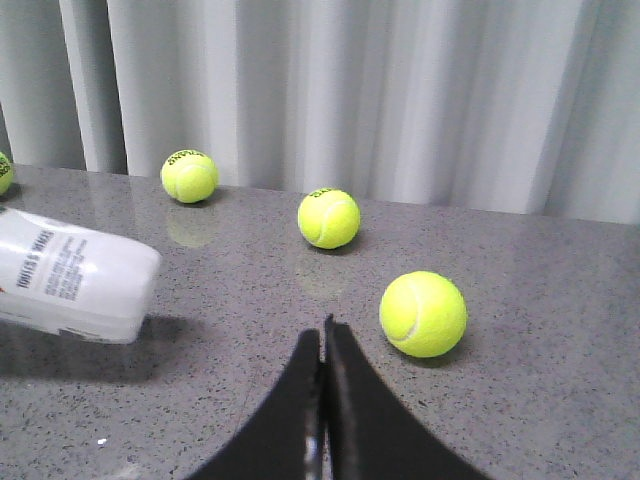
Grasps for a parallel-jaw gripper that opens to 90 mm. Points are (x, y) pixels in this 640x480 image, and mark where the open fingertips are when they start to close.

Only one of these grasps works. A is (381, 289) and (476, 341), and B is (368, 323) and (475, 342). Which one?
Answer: A

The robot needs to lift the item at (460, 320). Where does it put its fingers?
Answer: [[372, 306], [475, 326]]

